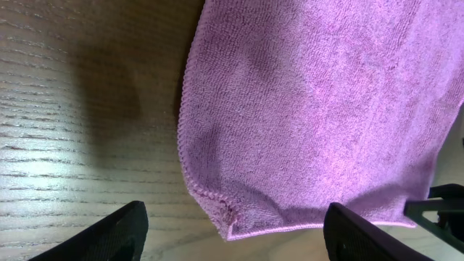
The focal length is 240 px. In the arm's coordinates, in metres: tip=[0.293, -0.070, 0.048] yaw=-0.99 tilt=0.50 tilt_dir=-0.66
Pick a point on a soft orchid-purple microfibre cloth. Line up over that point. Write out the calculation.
Soft orchid-purple microfibre cloth: at (322, 95)
Going straight down, the gripper lands at: (191, 164)
Error right in the picture ≈ 0.112 m
Error up in the picture ≈ 0.033 m
Picture right, in the arm's axes = (cos(yaw), sin(yaw)) = (cos(-0.99), sin(-0.99)) = (0.549, -0.836)
Picture up, in the arm's axes = (-sin(yaw), cos(yaw)) = (0.836, 0.549)
Move = error right × picture right + error up × picture up = 0.112 × (0.549, -0.836) + 0.033 × (0.836, 0.549) = (0.089, -0.076) m
Target = tip + move = (0.293, -0.070) + (0.089, -0.076) = (0.382, -0.146) m
Length of the move = √(0.089² + (-0.076)²) = 0.117 m
Lined up already (within 0.02 m)? 0.117 ≥ 0.02, so no
